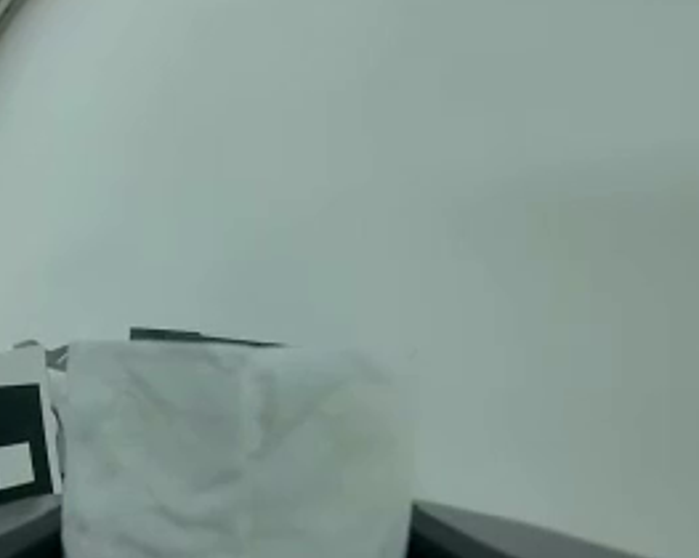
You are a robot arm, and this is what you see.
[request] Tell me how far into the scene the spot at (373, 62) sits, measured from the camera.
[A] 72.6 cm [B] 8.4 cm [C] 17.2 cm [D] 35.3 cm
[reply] [D]
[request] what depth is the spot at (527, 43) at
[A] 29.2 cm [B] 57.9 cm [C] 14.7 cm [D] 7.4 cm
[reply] [A]
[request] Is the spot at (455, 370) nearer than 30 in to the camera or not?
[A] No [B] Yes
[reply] [B]
